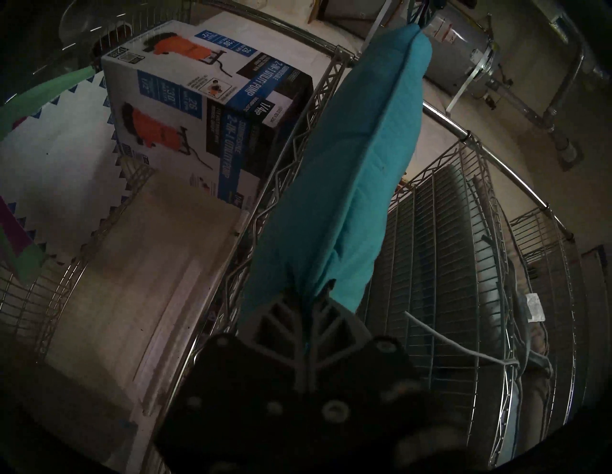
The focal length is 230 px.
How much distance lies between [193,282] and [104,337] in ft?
0.897

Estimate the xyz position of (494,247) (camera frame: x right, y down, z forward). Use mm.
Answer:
(321, 29, 350)

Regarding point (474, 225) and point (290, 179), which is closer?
point (290, 179)

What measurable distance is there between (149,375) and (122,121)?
0.593 meters

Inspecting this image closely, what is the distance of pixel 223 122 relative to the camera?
0.341 metres

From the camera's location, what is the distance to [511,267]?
0.321 meters

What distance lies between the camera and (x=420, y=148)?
1.401 m

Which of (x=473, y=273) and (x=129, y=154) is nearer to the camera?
(x=473, y=273)

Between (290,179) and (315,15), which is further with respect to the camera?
(315,15)

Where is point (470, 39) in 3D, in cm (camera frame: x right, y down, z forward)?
(127.5, -146.0, 137.4)

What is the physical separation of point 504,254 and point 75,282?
950 millimetres

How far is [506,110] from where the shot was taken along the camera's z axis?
80.33 inches

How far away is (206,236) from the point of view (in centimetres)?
69.3

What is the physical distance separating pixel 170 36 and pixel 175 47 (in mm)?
49

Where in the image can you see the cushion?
[357, 158]

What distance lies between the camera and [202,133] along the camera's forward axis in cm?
37.0

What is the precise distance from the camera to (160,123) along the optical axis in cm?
37.3

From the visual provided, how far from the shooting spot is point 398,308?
53.2 cm
